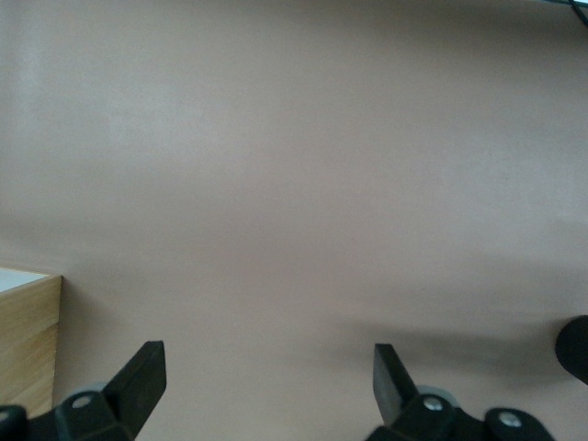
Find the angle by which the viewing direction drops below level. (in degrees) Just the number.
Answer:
84
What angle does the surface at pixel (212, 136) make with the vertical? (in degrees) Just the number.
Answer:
90
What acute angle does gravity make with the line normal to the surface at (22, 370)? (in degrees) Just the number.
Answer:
89
